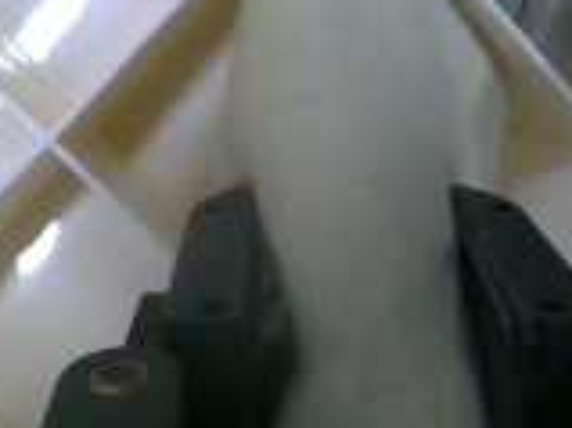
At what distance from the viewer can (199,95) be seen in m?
0.156

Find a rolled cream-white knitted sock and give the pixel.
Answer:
(361, 311)

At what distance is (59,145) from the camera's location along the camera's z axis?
108 mm

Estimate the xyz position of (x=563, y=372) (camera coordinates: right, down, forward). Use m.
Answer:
(0.025, 0.014, 0.071)

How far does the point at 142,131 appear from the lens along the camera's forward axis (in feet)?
0.511

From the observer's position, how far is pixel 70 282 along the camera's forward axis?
0.518 feet

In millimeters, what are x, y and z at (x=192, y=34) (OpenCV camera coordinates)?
(-19, -36, 154)

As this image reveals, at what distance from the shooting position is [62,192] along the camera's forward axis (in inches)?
6.09

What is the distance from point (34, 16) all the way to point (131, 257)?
51mm

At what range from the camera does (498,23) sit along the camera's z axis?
4.40 inches

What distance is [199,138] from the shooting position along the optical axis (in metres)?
0.158

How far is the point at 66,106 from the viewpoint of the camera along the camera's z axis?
15.2 centimetres

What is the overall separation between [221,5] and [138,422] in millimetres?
107

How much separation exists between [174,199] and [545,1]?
0.081m
